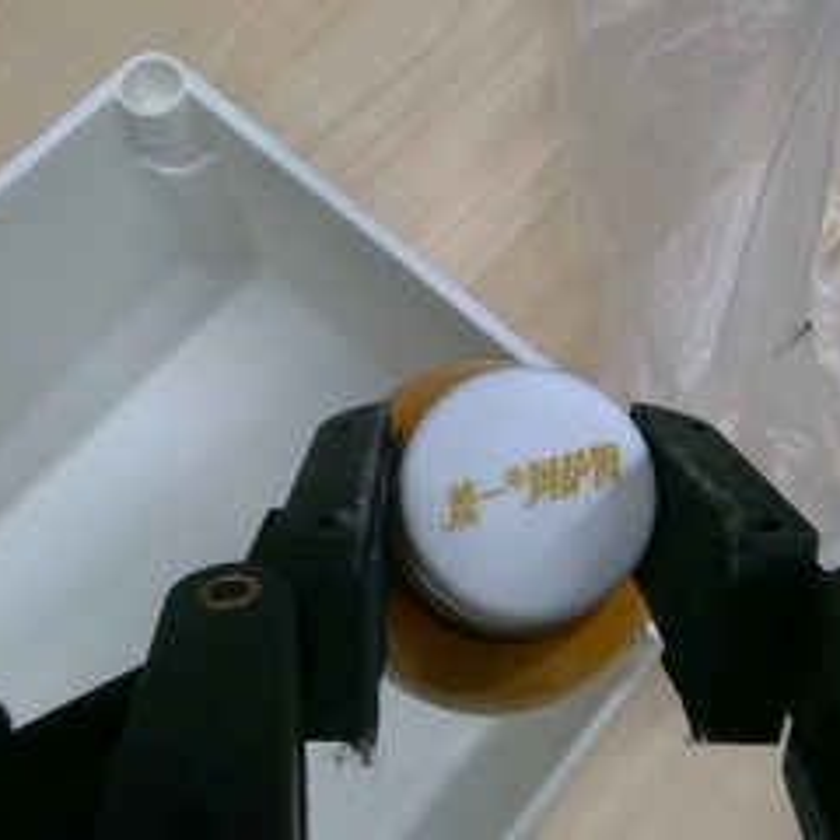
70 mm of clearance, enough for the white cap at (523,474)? yes
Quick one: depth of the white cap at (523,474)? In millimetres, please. around 91 mm
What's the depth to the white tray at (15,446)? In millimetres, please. around 250 mm
